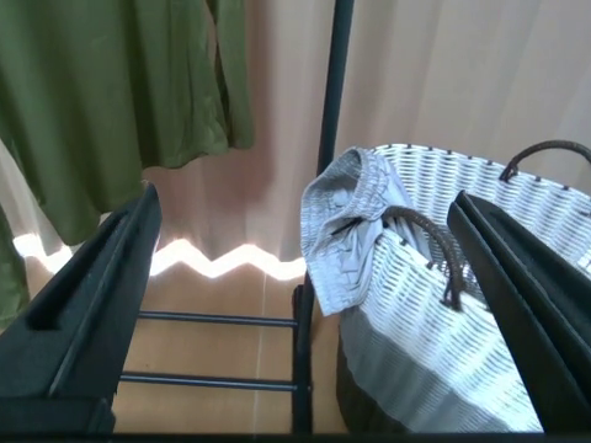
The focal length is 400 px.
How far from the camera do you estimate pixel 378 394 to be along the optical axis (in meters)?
0.602

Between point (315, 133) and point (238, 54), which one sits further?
point (315, 133)

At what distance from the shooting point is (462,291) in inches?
16.65

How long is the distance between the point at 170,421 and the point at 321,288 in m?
0.433

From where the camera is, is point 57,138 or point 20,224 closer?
point 57,138

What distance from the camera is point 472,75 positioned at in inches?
31.30

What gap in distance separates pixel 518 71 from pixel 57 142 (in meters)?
0.819

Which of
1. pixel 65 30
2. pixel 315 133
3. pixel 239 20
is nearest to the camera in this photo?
pixel 65 30

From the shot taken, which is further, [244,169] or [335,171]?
[244,169]

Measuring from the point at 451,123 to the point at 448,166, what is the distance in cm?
20.6

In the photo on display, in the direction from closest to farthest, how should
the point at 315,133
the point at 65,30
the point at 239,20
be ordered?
the point at 65,30 → the point at 239,20 → the point at 315,133

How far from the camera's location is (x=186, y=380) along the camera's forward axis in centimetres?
77.2

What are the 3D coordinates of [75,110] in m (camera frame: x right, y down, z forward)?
(-0.274, -0.139, 0.485)

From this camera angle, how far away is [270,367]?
0.816 metres

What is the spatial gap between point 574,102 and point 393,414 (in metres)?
0.725

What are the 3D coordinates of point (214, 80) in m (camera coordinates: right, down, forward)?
(-0.126, -0.221, 0.622)

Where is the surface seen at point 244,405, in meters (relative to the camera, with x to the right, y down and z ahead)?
(-0.097, 0.351, 0.755)

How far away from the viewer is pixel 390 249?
487 millimetres

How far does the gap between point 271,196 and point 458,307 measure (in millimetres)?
589

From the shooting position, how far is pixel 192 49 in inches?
22.65

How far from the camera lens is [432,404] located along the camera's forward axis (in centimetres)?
52.3

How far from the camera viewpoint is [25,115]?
0.442 metres

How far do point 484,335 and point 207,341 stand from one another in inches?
23.28
